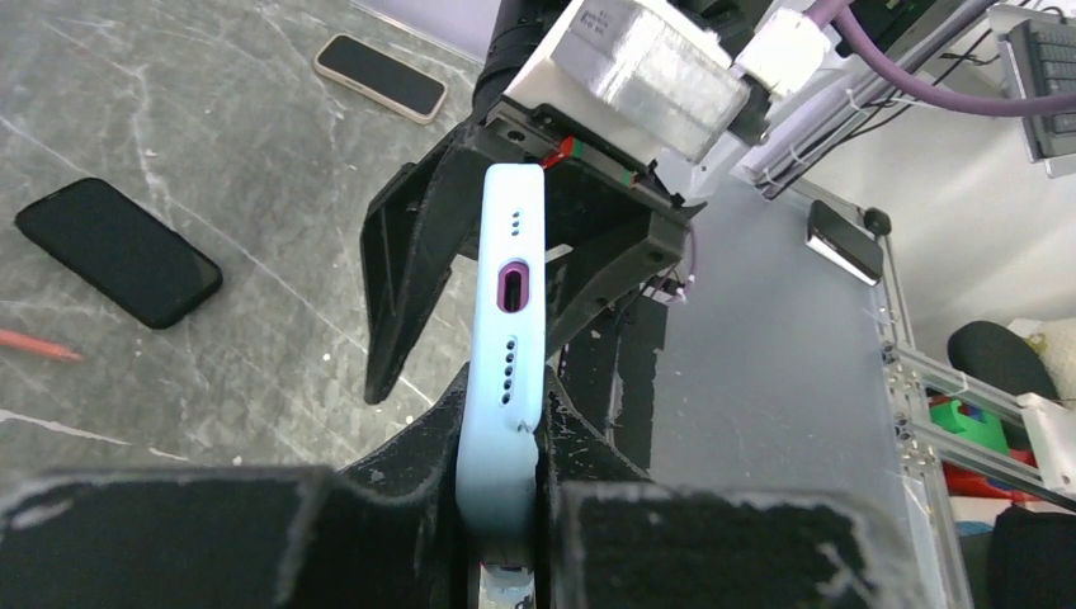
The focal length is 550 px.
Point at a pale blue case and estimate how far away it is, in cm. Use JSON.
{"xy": [503, 411], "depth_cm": 8.3}
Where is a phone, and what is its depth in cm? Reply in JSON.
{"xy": [88, 225], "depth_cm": 46.2}
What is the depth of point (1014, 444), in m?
0.851
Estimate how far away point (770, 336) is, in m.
0.745
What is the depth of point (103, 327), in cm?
44.3
